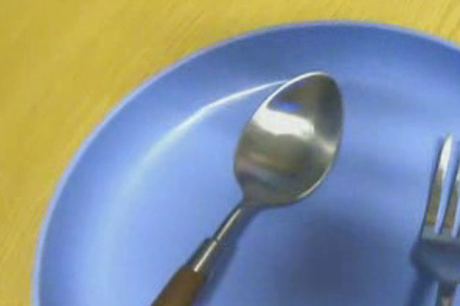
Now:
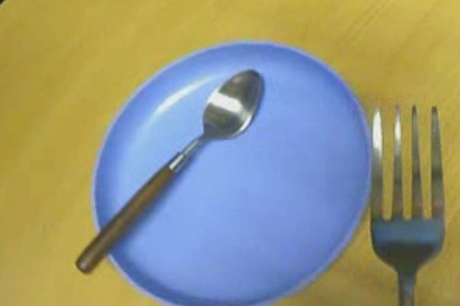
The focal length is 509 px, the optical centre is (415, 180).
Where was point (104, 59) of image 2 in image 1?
[45, 82]
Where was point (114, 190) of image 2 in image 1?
out of view
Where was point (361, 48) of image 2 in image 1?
out of view
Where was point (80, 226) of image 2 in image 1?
out of view
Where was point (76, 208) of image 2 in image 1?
out of view
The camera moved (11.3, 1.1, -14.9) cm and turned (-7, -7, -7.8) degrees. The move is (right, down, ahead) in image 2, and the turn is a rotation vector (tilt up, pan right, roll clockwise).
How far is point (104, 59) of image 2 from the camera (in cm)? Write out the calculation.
Same point in image 1: (45, 82)
Lens distortion: too large to triangulate
Depth by eye ≈ 37.1 cm
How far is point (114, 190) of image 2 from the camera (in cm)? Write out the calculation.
Same point in image 1: out of view, so can't triangulate
Depth by eye ≈ 32.2 cm
